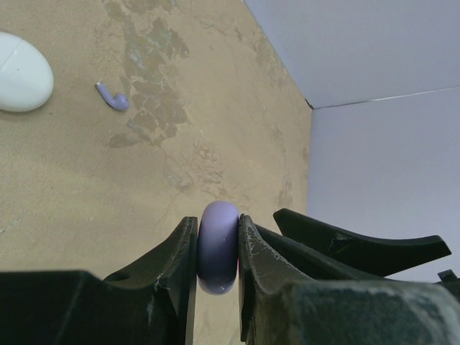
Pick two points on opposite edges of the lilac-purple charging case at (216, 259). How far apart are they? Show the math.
Physical size: about 4.6 cm
Edge pixels: (216, 294), (218, 201)
Size in pixels = sqrt((218 - 216)^2 + (294 - 201)^2) = 93 px
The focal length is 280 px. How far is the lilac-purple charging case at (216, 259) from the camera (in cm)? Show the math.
Depth = focal length * physical size / size in pixels = 280 * 4.6 / 93 = 13.8 cm
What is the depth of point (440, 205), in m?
0.618
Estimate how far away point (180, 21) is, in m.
0.343
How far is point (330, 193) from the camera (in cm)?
74.4
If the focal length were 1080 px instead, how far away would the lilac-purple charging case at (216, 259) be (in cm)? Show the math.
Depth = focal length * physical size / size in pixels = 1080 * 4.6 / 93 = 53.4 cm
